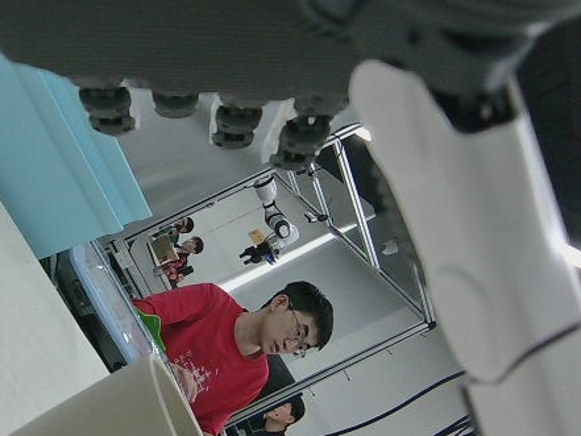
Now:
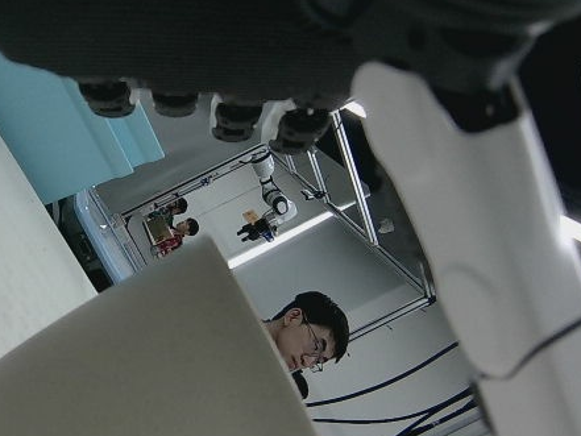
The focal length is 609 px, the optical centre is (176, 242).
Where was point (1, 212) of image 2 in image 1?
out of view
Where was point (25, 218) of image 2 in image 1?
[19, 279]
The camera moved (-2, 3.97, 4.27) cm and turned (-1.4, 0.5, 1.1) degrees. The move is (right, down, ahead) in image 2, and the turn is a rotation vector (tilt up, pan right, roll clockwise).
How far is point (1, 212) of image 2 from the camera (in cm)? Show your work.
In image 1: out of view, so can't triangulate
Depth ≈ 40.3 cm
